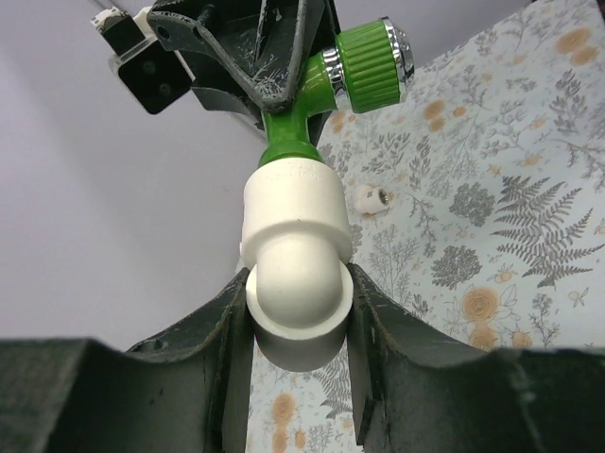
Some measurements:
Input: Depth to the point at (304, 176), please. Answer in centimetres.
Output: About 12.3 centimetres from the camera.
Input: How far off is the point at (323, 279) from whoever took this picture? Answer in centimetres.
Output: It's roughly 10.6 centimetres from the lens.
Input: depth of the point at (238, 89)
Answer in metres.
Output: It's about 0.221 metres away.
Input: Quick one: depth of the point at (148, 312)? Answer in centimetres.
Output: I'd estimate 67.6 centimetres.
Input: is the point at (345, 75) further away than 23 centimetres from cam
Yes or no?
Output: no
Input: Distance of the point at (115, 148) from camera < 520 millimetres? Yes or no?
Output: no
